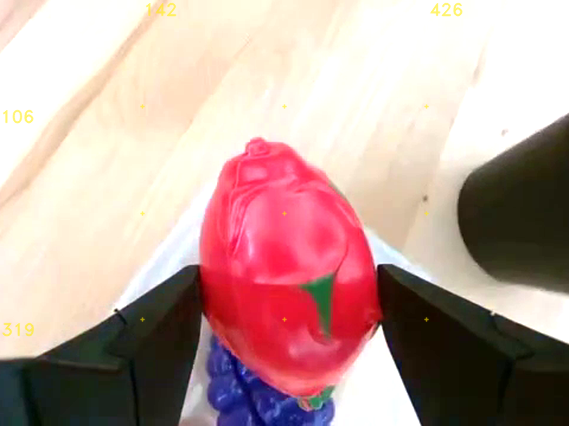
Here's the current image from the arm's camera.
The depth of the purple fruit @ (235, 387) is 0.153 m.
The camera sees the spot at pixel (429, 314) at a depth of 0.080 m.
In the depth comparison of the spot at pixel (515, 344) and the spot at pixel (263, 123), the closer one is the spot at pixel (515, 344).
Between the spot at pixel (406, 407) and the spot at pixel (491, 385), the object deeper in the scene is the spot at pixel (406, 407).
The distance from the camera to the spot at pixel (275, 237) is 0.085 m.
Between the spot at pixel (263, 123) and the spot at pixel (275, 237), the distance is 0.141 m.
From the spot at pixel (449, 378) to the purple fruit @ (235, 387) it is 0.102 m.
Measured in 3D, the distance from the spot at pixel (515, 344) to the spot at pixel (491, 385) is 0.008 m.
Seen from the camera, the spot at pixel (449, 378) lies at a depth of 0.074 m.
